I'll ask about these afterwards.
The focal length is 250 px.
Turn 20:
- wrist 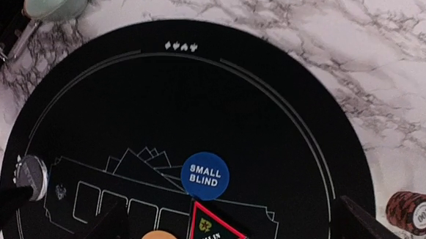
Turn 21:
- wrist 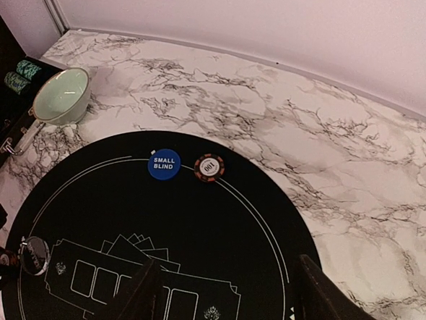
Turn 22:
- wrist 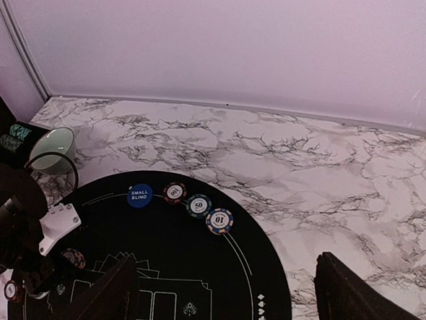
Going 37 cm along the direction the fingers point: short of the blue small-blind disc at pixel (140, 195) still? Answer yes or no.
no
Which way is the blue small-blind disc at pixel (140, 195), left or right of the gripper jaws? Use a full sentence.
Compared with the jaws, the blue small-blind disc at pixel (140, 195) is off to the left.
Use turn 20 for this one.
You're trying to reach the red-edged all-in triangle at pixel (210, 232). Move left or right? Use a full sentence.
For alignment with the red-edged all-in triangle at pixel (210, 232), the direction of travel is left.
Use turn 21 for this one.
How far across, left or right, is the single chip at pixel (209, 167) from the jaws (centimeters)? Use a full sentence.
The off-center distance of the single chip at pixel (209, 167) from the gripper centerline is 2.0 cm left.
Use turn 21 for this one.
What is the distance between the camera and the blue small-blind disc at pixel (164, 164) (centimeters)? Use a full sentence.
Measured from the camera, the blue small-blind disc at pixel (164, 164) is 34.8 cm away.
